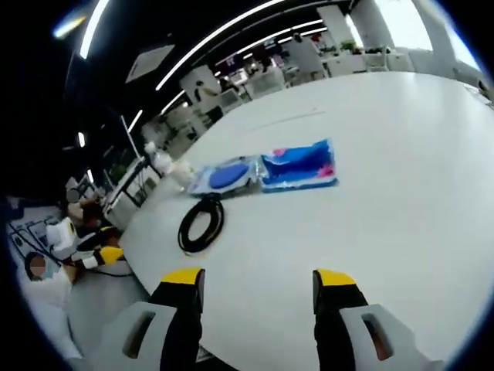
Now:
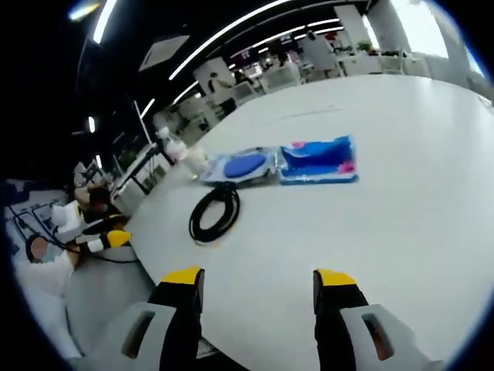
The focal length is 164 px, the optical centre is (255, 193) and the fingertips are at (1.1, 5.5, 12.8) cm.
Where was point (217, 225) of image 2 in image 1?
[204, 236]
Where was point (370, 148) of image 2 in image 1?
[350, 149]
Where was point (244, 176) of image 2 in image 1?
[227, 187]
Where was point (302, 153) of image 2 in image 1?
[281, 160]
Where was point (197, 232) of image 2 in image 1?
[186, 243]
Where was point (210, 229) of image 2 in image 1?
[197, 240]
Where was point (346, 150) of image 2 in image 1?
[325, 154]
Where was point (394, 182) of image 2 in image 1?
[376, 182]
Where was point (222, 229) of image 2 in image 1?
[208, 239]
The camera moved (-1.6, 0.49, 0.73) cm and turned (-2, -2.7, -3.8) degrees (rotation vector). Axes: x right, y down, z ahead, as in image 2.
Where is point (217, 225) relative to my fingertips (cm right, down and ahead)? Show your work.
Same point in image 1: (204, 236)
Lens distortion: small
With the camera's turn undone = (204, 236) rotated by (2, 2.7, 3.8) degrees = (210, 226)
Disparity in x = 210 − 217 = -7 px, too small to triangulate
Depth ≈ 25.4 cm
Right of the camera ≈ -6.1 cm
Down from the camera ≈ 5.2 cm
From the fingertips = (right, down, depth) − fingertips = (-6.1, 5.2, 25.4) − (1.1, 5.5, 12.8) = (-7.2, -0.3, 12.6) cm
Would closing now pinch that exact spot? no
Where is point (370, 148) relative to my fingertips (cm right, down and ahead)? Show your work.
Same point in image 1: (350, 149)
Lens distortion: too large to triangulate
Depth ≈ 22.6 cm
Right of the camera ≈ 20.0 cm
Down from the camera ≈ -7.9 cm
From the fingertips = (right, down, depth) − fingertips = (20.0, -7.9, 22.6) − (1.1, 5.5, 12.8) = (18.9, -13.4, 9.8) cm
Would closing now pinch that exact spot? no
